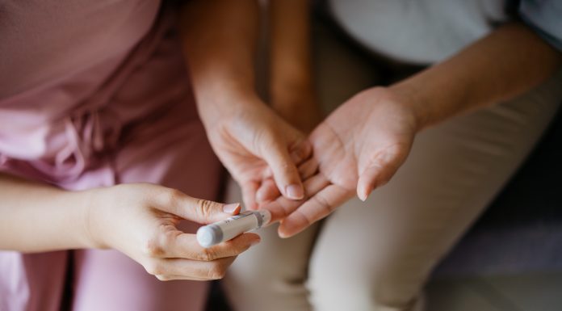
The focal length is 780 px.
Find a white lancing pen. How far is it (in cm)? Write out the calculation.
Location: (232, 227)
Endpoints: (197, 239), (270, 213)
Size in the image = sqrt((270 - 197)^2 + (239 - 213)^2) = 77 px
Physical size ≈ 7.8 cm
Depth = focal length * physical size / size in the image = 780 * 7.8 / 77 = 79.0 cm
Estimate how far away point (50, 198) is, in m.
0.909
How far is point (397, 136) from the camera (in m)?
0.890
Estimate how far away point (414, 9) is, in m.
1.058
